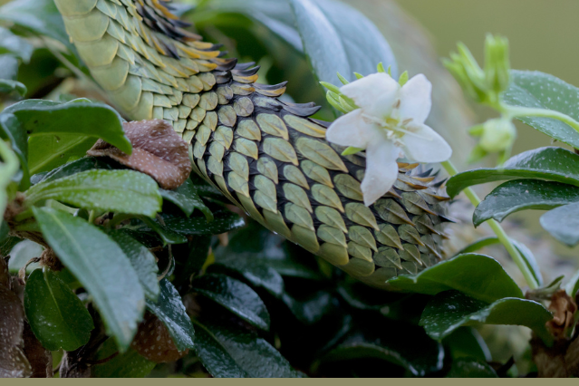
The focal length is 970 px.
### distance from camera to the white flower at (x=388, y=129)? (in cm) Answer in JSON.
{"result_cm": 16}

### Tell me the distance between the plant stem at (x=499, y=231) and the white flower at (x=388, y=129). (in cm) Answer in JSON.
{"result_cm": 3}

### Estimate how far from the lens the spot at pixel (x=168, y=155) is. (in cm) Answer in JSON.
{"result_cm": 16}

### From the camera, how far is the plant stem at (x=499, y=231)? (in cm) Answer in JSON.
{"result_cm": 17}

